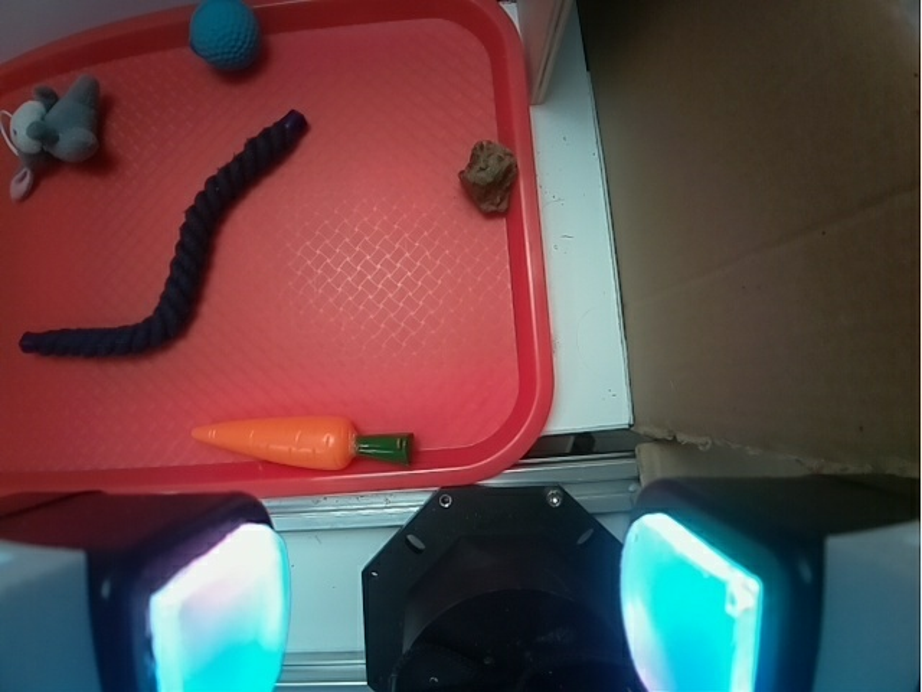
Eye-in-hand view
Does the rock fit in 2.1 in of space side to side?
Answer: yes
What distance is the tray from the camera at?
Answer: 10.6 in
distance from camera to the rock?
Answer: 10.0 in
